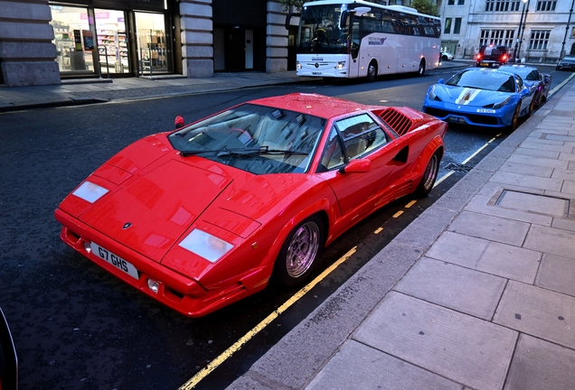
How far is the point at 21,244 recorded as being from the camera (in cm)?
388

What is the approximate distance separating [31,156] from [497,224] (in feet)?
21.5

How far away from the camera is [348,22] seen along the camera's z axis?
60.5 feet

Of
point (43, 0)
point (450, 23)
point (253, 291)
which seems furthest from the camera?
point (450, 23)

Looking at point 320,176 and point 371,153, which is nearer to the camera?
point 320,176

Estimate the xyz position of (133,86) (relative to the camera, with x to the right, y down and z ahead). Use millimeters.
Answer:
(-5742, -4058, 15883)

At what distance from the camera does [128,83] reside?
16547 mm

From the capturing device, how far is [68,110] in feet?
35.4

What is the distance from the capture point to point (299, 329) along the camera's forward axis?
2867 mm

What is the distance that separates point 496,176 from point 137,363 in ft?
19.3

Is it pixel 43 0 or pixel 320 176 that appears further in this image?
pixel 43 0

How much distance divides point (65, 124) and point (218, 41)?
15.0m

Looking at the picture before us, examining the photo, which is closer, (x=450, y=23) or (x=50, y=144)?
(x=50, y=144)

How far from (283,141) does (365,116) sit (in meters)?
1.18

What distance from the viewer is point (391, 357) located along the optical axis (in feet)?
8.58

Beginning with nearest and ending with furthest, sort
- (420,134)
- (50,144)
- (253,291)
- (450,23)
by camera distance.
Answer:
(253,291), (420,134), (50,144), (450,23)

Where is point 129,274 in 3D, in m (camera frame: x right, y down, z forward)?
(-1.07, 0.54, 2.89)

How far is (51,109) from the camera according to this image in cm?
1088

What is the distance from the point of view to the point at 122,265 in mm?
2904

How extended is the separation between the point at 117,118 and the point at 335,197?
7792 millimetres

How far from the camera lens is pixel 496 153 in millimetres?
7797

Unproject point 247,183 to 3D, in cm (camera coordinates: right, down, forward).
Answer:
(-31, -9, 324)

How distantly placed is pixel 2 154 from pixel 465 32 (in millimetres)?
70948
